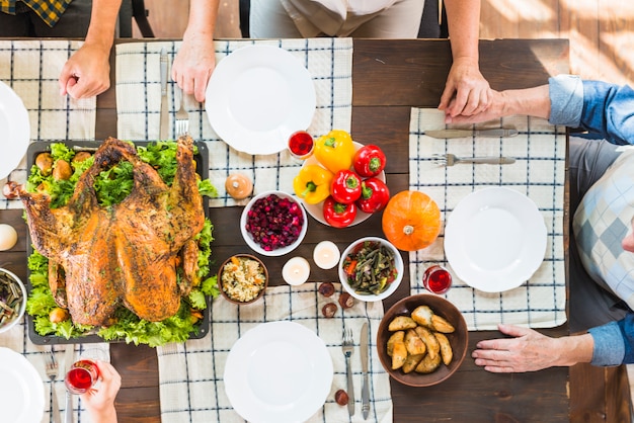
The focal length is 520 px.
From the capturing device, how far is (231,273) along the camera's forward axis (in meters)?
1.46

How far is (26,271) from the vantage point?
149 cm

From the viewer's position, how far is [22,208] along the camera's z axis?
1491 mm

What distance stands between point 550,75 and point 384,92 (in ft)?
1.65

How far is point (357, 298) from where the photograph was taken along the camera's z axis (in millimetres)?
1471

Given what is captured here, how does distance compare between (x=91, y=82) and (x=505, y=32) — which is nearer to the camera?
(x=91, y=82)

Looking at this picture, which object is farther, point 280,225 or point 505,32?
point 505,32

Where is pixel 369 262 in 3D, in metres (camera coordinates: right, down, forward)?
(0.15, 0.14, 1.46)

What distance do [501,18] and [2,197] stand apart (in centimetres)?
207

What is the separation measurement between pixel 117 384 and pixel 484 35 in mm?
1986

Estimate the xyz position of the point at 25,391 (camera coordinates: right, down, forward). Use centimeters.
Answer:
(-82, 51, 147)

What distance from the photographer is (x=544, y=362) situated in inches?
60.2

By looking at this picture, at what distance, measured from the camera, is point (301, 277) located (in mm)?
1488

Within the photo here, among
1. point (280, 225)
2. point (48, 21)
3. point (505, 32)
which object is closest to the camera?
point (280, 225)

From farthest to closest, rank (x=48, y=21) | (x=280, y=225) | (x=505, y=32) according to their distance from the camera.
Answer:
(x=505, y=32) → (x=48, y=21) → (x=280, y=225)

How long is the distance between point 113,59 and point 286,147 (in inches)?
22.4

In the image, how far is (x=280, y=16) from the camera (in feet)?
5.53

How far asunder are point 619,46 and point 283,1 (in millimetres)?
1589

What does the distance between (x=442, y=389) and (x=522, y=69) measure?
3.25ft

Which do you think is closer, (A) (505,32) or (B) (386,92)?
(B) (386,92)

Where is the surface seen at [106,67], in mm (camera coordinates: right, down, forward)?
(-609, -418, 1511)

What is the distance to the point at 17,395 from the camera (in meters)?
1.47

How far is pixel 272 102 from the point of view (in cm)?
152
